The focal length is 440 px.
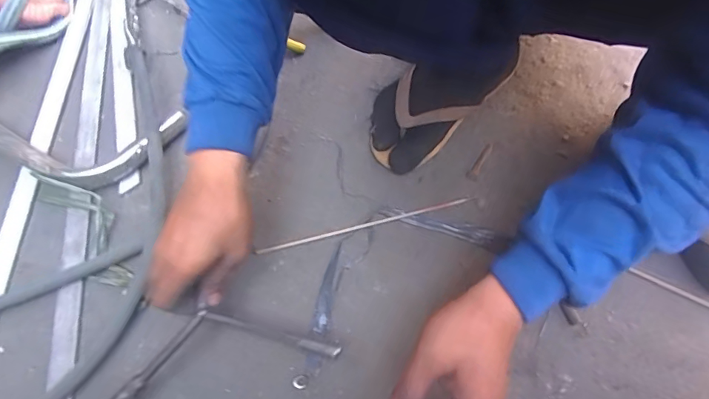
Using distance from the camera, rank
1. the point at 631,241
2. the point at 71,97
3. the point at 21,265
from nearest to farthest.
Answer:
the point at 631,241 → the point at 21,265 → the point at 71,97

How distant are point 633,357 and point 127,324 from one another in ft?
1.633

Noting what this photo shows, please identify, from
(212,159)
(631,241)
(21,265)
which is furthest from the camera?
(21,265)

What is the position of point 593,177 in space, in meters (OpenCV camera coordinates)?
(0.172, -0.015, 0.312)

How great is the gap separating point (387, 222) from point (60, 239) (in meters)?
0.353

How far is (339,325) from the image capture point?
1.420 feet

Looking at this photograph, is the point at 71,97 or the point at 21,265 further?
the point at 71,97

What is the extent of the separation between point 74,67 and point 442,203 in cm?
51.3

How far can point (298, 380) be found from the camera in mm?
405

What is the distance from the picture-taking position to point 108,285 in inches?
17.53

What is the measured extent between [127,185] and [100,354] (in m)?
0.192

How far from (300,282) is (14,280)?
0.961 ft

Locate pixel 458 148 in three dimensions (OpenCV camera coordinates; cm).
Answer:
(12.7, -6.1, 53.2)

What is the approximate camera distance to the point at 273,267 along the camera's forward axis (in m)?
0.460

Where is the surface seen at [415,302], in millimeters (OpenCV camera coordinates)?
(63, 106, 440)

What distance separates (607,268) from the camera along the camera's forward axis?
30.3 cm

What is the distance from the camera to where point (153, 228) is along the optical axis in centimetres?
46.2

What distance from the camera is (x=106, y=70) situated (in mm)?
591

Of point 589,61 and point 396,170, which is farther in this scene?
point 589,61

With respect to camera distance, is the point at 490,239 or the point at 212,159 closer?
the point at 212,159

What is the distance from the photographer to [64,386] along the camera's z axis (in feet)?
1.289

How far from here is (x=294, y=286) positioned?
0.454 meters

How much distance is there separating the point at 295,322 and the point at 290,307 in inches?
0.68
